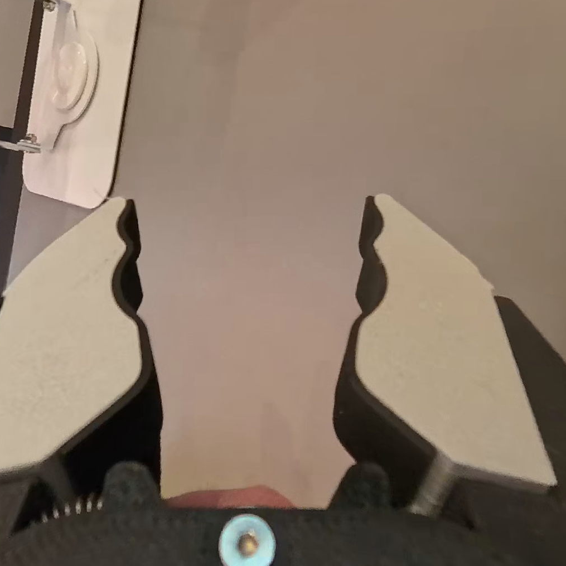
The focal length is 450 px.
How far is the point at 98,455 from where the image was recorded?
0.07m

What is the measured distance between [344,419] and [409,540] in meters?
0.03

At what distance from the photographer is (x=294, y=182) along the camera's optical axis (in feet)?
0.83

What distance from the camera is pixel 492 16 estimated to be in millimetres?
191

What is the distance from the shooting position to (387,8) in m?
0.22

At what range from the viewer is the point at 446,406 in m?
0.07

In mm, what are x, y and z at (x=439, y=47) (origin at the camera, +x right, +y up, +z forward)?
(72, 111, 205)

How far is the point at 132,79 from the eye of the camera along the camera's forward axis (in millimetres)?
339

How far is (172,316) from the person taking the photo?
318 mm

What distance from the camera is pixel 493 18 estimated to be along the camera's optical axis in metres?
0.19

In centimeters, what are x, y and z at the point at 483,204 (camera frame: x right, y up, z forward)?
(8.6, 3.6, 19.9)

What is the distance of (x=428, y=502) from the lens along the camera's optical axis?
0.07m

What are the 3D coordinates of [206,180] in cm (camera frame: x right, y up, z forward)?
(-5.4, 7.1, 29.5)
